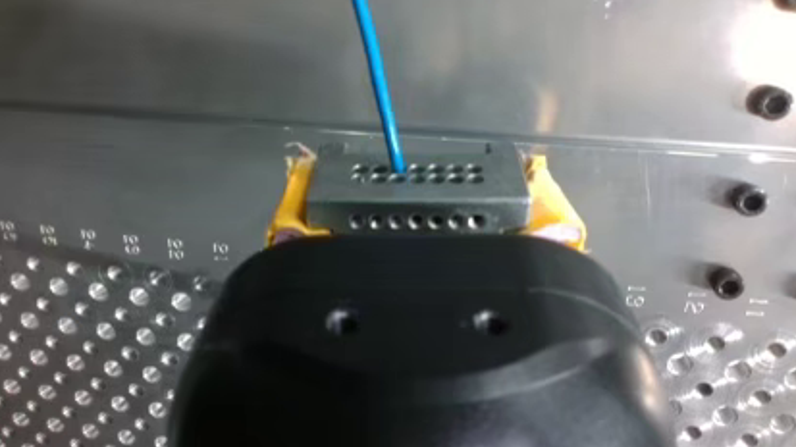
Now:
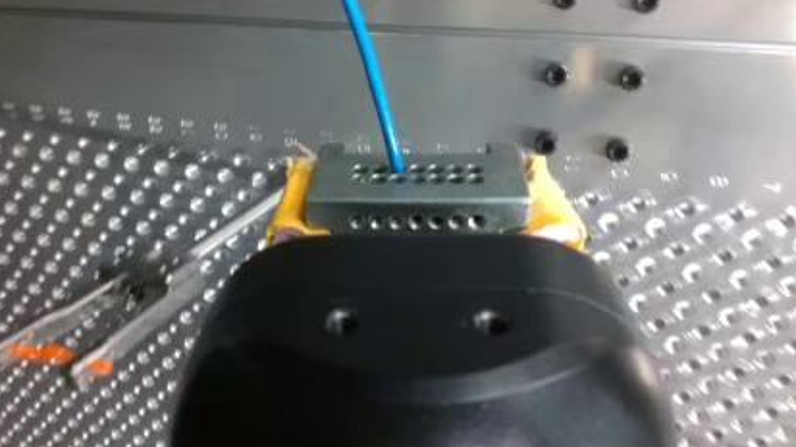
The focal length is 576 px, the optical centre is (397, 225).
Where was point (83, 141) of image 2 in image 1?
[73, 267]
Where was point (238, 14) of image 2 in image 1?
[302, 114]
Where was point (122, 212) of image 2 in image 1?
[123, 355]
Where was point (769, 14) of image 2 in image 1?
out of view
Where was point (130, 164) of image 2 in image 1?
[136, 296]
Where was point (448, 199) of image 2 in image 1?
moved
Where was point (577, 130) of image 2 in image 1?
[771, 267]
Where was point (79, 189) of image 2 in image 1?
[64, 326]
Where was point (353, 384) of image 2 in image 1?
on the gripper
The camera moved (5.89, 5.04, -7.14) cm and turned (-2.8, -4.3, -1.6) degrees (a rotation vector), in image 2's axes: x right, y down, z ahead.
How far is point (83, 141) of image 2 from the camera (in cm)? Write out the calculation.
Same point in image 1: (73, 267)
Lens distortion: small
Without the rotation = (73, 267) rotated by (2.8, 4.3, 1.6) degrees = (128, 230)
Disparity in y = 230 - 141 = 89 px
Pixels from centre = 230 - 225 = 5 px
Depth = (focal length * move down - pixels from centre * move ahead) / disparity = (576 * 5.04 - 5 * (-7.14)) / 89 = (2903.04 - (-35.7)) / 89 = 2938.74 / 89 = 33.0 cm
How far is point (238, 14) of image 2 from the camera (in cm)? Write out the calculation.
Same point in image 1: (302, 114)
Lens distortion: small
Without the rotation = (302, 114) rotated by (2.8, 4.3, 1.6) degrees = (349, 84)
Disparity in x = 349 - 238 = 111 px
Pixels from centre = 349 - 397 = -48 px
Depth = (focal length * move right - pixels from centre * move ahead) / disparity = (576 * 5.89 - (-48) * (-7.14)) / 111 = (3392.64 - 342.72) / 111 = 3049.92 / 111 = 27.5 cm
